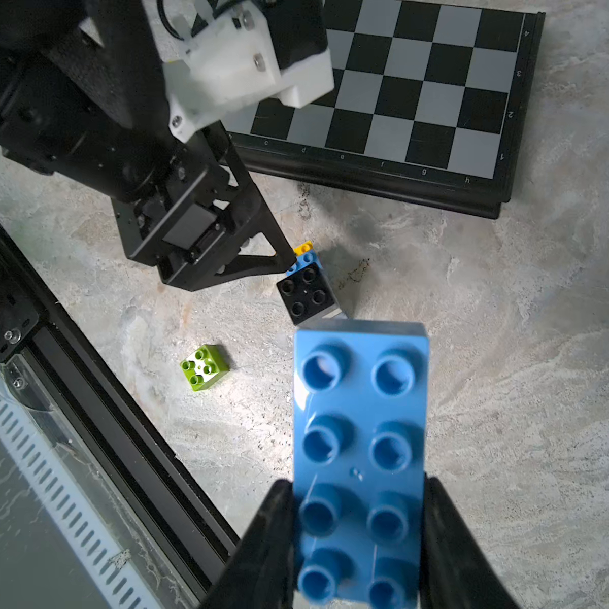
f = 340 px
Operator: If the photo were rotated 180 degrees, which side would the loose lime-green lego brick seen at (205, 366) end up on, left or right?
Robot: right
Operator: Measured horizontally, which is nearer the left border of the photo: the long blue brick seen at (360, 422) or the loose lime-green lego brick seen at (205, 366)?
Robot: the loose lime-green lego brick
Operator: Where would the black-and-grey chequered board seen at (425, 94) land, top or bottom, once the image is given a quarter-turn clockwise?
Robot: bottom
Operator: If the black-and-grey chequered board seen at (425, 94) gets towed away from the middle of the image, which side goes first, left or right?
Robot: right
